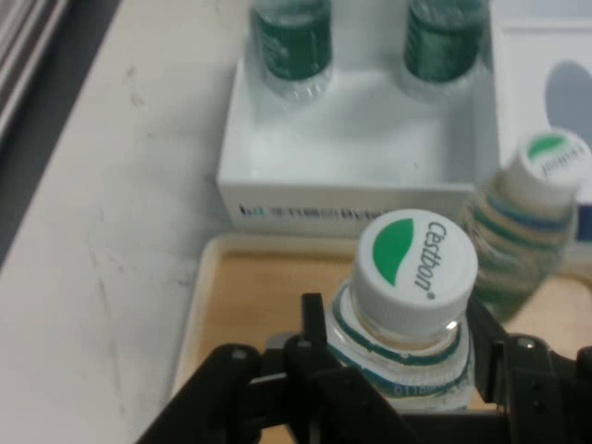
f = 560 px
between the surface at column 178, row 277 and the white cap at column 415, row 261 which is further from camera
surface at column 178, row 277

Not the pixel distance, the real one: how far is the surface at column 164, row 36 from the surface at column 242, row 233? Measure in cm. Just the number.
24.9

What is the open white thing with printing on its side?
A box

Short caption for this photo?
Robot gripper at a Cestbon bottle

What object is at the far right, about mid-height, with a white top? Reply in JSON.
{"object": "water bottle"}

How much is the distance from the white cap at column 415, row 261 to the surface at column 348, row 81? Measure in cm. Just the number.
39.5

